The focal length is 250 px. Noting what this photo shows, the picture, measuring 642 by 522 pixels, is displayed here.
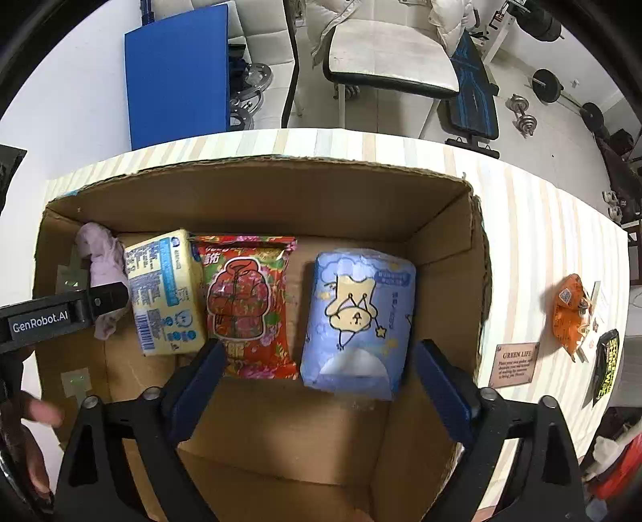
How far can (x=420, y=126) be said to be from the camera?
929 millimetres

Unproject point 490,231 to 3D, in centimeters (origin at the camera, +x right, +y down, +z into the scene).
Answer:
(16.3, -3.8, 19.2)

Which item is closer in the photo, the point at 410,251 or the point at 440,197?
the point at 440,197

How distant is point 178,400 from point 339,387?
113mm

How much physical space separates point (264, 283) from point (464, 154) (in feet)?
0.735

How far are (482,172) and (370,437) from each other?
10.74 inches

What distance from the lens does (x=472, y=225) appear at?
92mm

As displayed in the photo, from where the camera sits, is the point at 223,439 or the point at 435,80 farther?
the point at 435,80

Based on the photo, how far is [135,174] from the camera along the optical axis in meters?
0.098

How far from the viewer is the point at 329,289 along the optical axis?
157 millimetres

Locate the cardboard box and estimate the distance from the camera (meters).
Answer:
[281, 450], 0.182 meters

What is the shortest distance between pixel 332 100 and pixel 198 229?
1.085 meters

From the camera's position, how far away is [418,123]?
0.930 metres

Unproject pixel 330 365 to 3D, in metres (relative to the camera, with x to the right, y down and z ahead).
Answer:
(0.008, 0.062, 0.156)

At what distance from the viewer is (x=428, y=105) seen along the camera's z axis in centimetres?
93.0

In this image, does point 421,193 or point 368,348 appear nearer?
point 421,193

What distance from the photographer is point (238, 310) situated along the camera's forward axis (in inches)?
6.45

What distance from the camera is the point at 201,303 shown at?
166 millimetres
